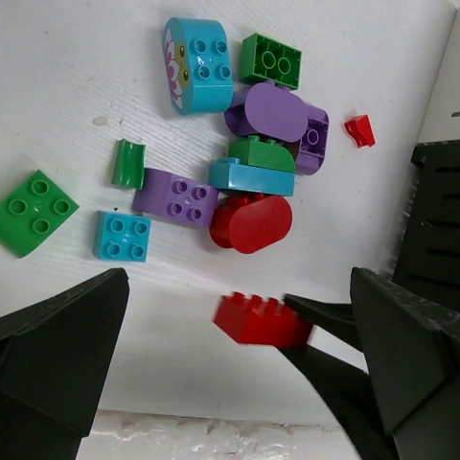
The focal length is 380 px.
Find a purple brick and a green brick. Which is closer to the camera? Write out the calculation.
Purple brick: at (176, 195), depth ≈ 26.6 cm
Green brick: at (28, 212), depth ≈ 21.5 cm
Depths: 21.5 < 26.6
Answer: green brick
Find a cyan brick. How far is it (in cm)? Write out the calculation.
Position in the image: (123, 235)
Edges: (95, 234), (148, 240)
Size in the image = √((148 − 95)² + (240 − 234)²) = 53 px
Physical size ≈ 3.4 cm
Distance = focal length × physical size ÷ size in the image = 380 × 3.4 ÷ 53 = 24.4 cm
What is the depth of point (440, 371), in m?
0.08
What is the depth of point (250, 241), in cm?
29.2
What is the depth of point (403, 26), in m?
0.41
